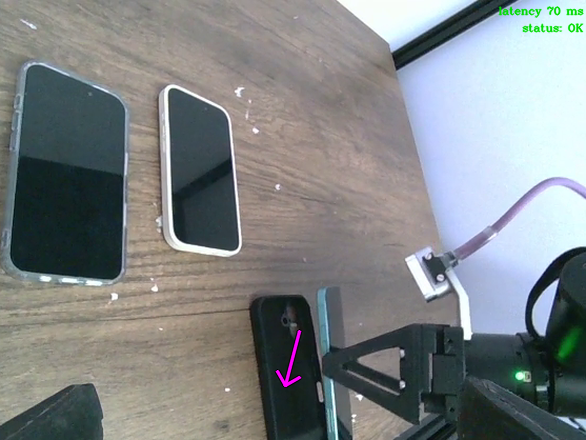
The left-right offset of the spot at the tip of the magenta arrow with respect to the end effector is 7 millimetres right.
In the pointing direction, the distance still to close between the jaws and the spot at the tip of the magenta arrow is 221 millimetres.
